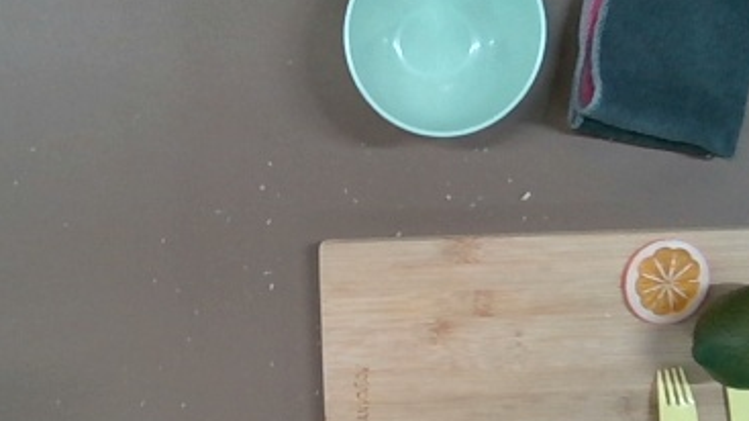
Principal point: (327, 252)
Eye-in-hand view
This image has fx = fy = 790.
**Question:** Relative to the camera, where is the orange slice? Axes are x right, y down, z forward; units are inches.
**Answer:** 8.9, 0.7, 20.7

